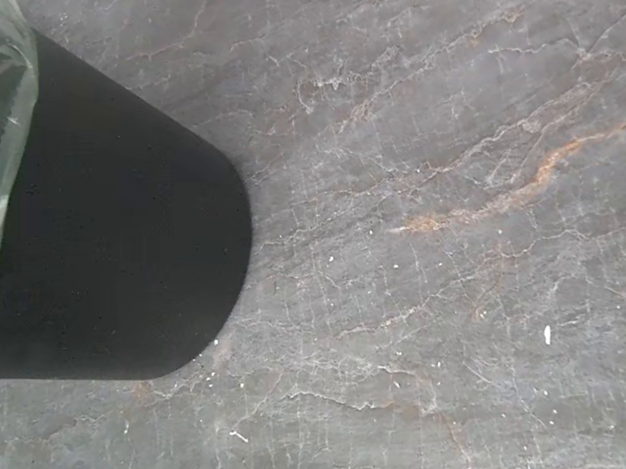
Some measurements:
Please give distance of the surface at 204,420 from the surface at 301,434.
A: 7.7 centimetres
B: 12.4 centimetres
A
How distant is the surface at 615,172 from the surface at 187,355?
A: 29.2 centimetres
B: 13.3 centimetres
A
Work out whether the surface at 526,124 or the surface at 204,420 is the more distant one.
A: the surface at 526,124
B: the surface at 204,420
B
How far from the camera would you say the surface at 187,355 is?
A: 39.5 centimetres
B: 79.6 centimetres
A
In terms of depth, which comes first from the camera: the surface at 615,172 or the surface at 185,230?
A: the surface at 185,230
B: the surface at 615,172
B
